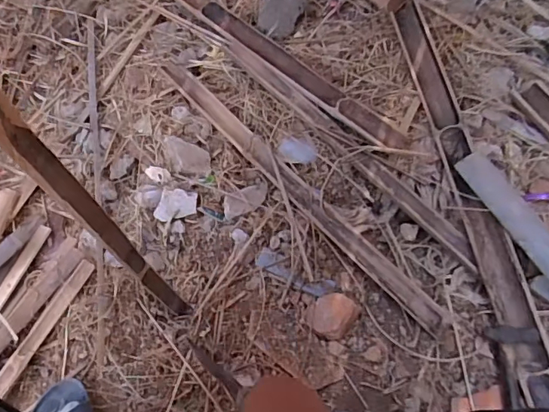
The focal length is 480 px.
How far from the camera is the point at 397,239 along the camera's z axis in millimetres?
937

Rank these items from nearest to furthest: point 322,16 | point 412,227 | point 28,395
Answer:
point 28,395 < point 412,227 < point 322,16

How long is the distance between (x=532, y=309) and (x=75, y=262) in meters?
0.73

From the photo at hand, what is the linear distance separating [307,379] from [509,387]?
0.29 metres

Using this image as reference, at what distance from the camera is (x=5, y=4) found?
1.09 m

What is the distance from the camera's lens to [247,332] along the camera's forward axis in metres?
0.79

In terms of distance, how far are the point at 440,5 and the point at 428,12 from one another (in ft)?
0.20

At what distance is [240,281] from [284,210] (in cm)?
14.7

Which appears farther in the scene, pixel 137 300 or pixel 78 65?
pixel 78 65

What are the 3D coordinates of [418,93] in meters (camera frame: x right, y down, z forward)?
(0.283, -0.227, 1.009)

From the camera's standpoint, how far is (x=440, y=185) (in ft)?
3.11

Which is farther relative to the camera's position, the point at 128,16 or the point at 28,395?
the point at 128,16

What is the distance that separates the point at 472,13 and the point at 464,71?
8.25 inches

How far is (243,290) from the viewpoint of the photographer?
81.7 centimetres

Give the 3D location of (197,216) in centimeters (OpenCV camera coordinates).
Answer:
(-14.2, 2.0, 87.5)

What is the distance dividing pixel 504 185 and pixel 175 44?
715 millimetres

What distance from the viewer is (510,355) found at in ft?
2.60

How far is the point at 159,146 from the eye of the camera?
2.991 feet

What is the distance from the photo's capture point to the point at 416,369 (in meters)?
0.79

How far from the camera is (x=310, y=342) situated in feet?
2.60

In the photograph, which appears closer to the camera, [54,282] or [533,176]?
[54,282]

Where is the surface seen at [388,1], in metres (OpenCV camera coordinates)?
(0.269, -0.490, 1.182)

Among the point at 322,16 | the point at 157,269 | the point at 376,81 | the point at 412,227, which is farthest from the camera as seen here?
the point at 322,16
